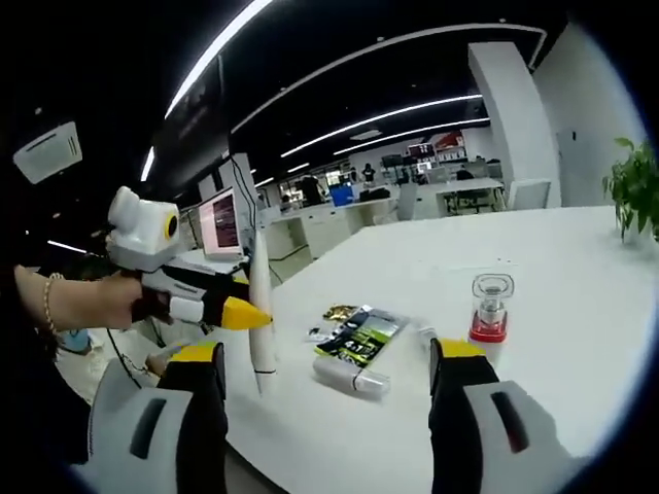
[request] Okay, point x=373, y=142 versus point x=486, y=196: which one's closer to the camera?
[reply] Going with point x=486, y=196.
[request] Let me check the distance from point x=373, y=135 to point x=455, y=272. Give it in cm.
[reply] 590cm
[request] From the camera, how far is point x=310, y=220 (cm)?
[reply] 319cm from the camera.
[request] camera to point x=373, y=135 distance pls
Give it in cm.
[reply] I'd say 536cm.
